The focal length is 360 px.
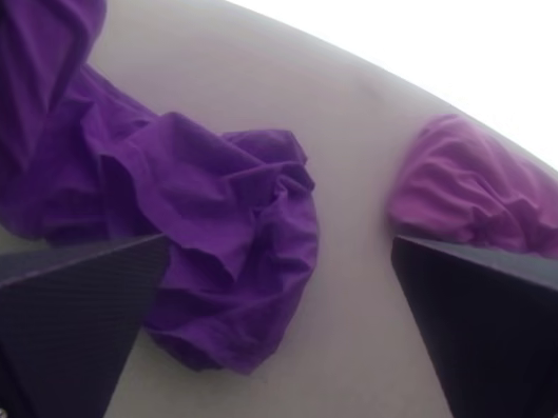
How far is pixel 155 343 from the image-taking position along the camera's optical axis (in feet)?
0.848

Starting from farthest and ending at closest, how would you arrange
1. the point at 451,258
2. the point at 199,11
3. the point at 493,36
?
the point at 493,36
the point at 199,11
the point at 451,258

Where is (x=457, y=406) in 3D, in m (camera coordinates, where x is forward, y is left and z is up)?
(0.071, -0.042, -0.050)

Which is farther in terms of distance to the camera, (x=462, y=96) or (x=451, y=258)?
(x=462, y=96)

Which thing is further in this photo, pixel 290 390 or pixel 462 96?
pixel 462 96

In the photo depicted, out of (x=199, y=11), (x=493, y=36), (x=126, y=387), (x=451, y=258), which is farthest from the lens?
(x=493, y=36)

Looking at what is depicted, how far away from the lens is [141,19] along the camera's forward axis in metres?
0.341

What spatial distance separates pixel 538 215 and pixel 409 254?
0.279 metres

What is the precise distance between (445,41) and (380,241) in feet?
1.295

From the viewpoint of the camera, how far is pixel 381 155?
0.331m

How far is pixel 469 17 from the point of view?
0.443 metres

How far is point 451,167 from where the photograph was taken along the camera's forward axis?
0.293m

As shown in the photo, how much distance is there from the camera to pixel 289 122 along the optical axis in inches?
12.90

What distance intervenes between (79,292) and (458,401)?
0.086m

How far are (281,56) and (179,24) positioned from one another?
11.8cm

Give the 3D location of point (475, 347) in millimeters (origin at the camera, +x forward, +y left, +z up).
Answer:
(66, -42, -32)

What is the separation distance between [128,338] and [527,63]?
631 mm

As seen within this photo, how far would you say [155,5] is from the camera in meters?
0.349

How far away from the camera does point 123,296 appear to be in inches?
3.11

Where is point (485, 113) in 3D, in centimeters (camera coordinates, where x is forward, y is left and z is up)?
(53.1, -35.5, 15.3)

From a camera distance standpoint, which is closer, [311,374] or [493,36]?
[311,374]

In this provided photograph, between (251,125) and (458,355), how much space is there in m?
0.280

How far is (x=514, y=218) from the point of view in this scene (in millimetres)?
285
